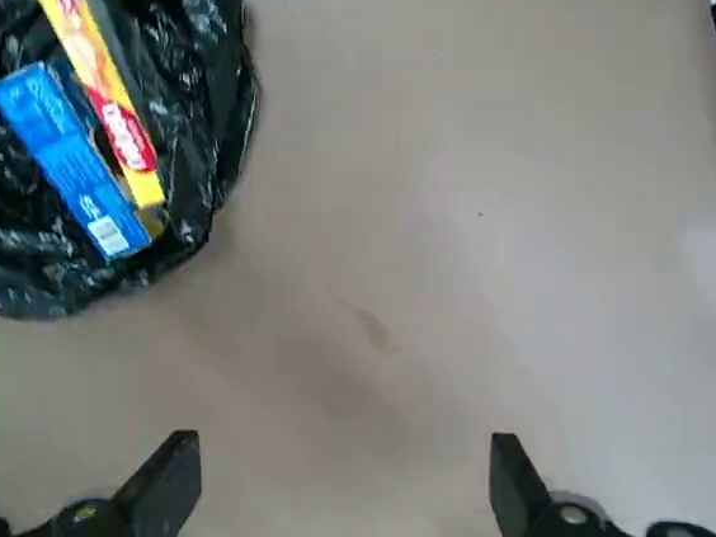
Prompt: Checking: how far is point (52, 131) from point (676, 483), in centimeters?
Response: 96.7

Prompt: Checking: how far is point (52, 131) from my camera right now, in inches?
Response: 17.7

